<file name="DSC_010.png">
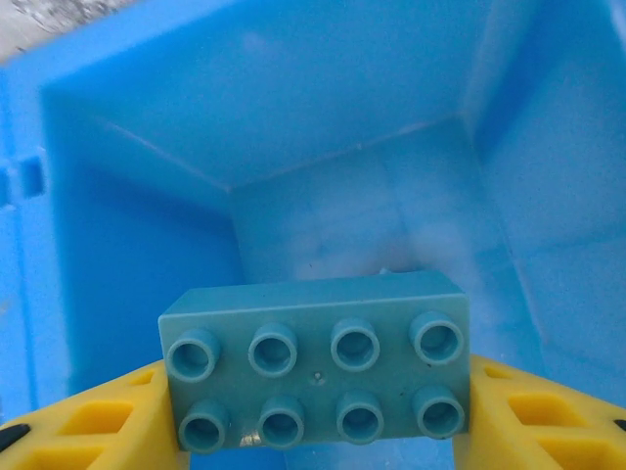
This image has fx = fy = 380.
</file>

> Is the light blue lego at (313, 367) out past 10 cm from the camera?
no
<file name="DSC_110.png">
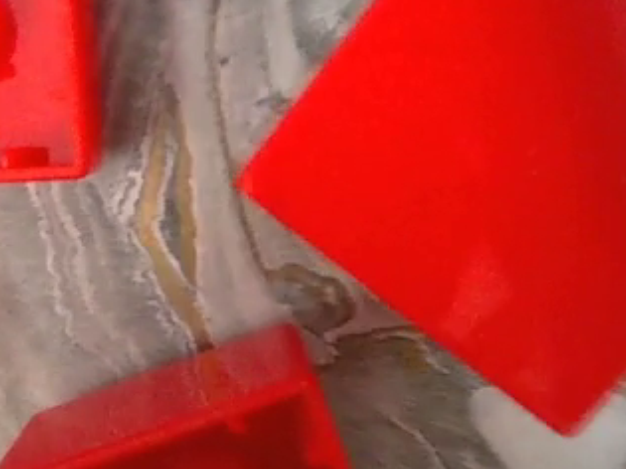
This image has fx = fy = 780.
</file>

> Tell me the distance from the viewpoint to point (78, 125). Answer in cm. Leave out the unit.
7
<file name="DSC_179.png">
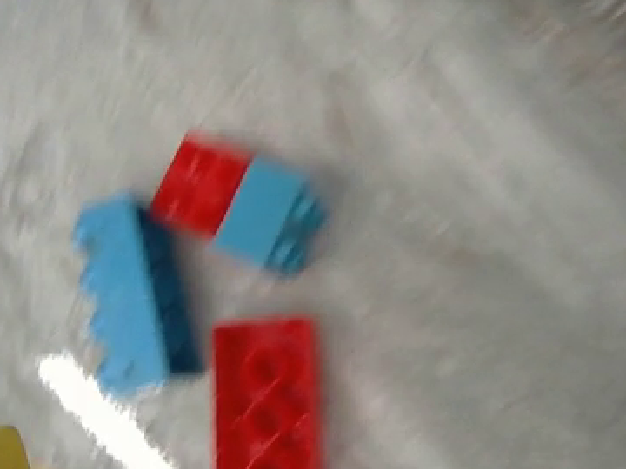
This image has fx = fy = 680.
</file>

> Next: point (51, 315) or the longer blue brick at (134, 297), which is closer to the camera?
longer blue brick at (134, 297)
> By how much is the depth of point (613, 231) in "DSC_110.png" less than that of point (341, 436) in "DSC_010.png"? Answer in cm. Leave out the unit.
2
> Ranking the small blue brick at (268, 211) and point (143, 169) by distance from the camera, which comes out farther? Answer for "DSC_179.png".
point (143, 169)
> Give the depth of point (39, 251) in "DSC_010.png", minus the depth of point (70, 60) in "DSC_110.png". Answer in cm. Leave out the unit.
3
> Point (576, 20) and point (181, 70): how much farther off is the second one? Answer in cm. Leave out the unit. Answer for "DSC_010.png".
3
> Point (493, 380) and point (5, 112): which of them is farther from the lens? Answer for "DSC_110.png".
point (5, 112)
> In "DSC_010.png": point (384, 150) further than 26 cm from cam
no
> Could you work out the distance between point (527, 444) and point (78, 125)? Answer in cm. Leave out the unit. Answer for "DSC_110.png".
6
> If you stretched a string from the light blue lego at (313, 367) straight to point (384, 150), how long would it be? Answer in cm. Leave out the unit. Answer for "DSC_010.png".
14
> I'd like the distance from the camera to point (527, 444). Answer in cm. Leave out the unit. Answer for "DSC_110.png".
9
